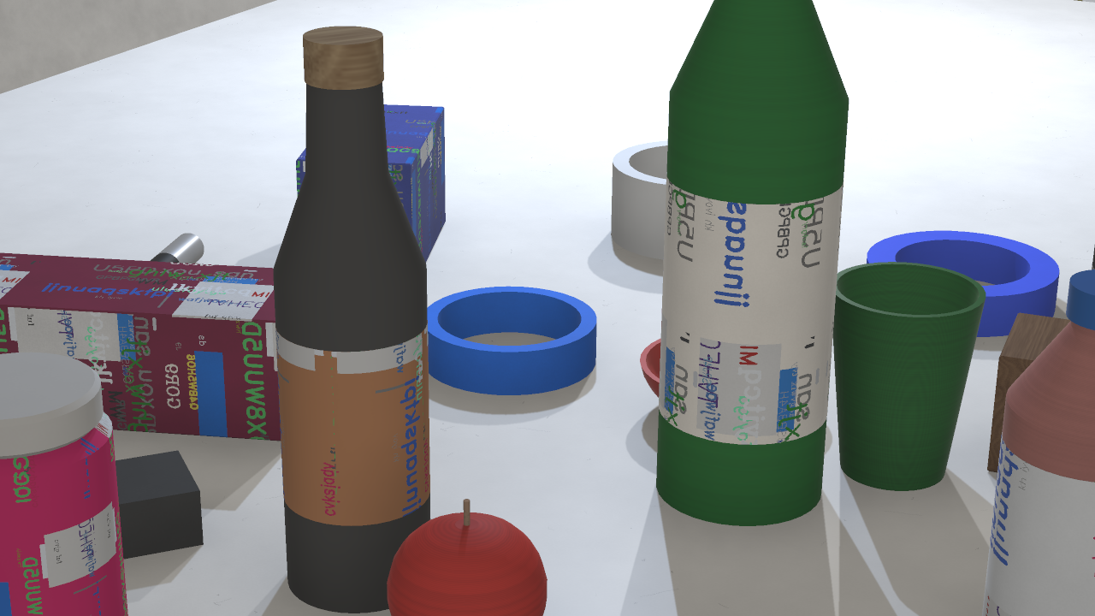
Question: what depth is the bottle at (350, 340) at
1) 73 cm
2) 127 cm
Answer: 1

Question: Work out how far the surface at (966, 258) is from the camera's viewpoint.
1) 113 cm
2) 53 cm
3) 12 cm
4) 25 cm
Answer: 1

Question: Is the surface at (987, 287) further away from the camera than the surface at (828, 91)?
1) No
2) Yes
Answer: 2

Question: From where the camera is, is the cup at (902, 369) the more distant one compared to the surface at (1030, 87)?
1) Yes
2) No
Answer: 2

